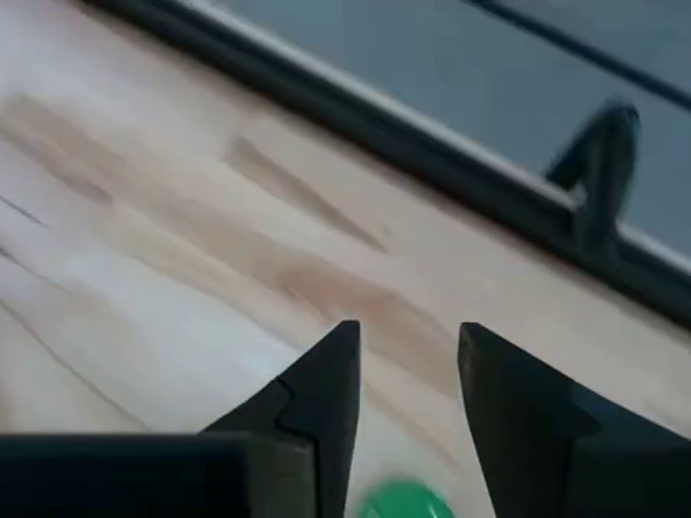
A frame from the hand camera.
<question>How distant is the point at x=432, y=78 from the point at x=46, y=170?
a: 26.9 inches b: 13.1 inches c: 55.2 inches d: 6.4 inches</question>
<answer>c: 55.2 inches</answer>
<question>I'm checking: the point at x=511, y=425 further than 2 inches from the camera?
a: Yes b: No</question>
<answer>a: Yes</answer>
<question>Which sits further from the lens, the point at x=46, y=170 or the point at x=432, y=78?
a: the point at x=432, y=78 b: the point at x=46, y=170</question>
<answer>a: the point at x=432, y=78</answer>
<question>How far does the point at x=125, y=236 lie from the point of view of this shot?
a: 9.2 inches b: 17.7 inches</question>
<answer>a: 9.2 inches</answer>
<question>Estimate depth: the point at x=123, y=428.
a: 5.1 inches b: 7.8 inches c: 2.2 inches d: 3.3 inches</question>
<answer>b: 7.8 inches</answer>
<question>I'd like to know the distance between the point at x=125, y=236 and the point at x=123, y=428.
a: 3.5 inches b: 1.4 inches c: 5.6 inches d: 2.2 inches</question>
<answer>a: 3.5 inches</answer>
<question>Estimate depth: the point at x=585, y=228.
a: 5.4 inches b: 9.2 inches c: 3.2 inches d: 1.9 inches</question>
<answer>b: 9.2 inches</answer>
